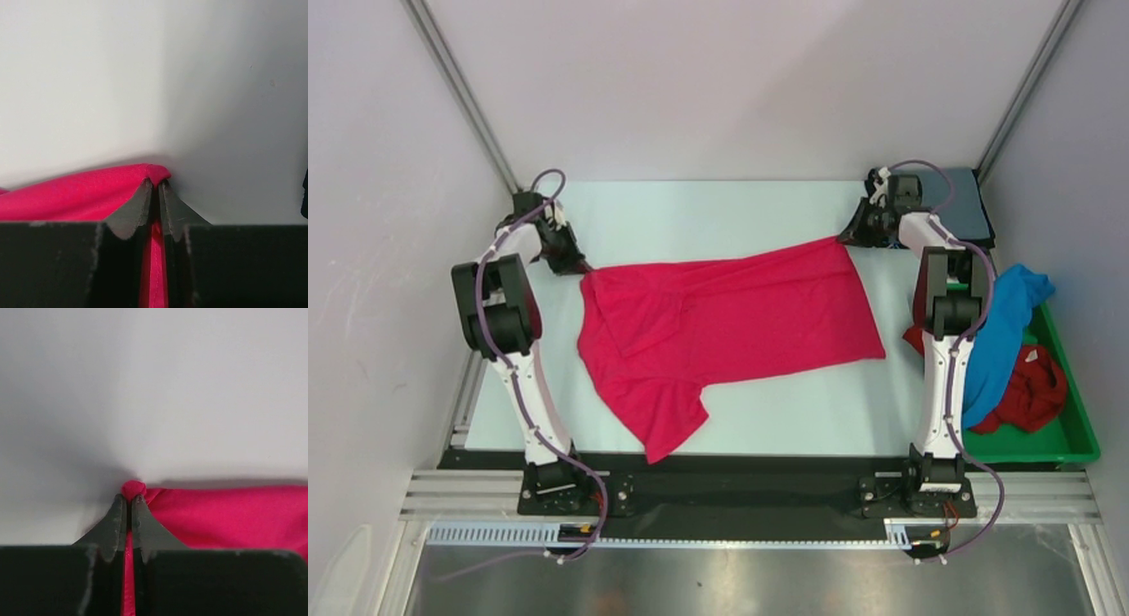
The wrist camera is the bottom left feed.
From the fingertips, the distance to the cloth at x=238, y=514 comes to 8.2 cm.
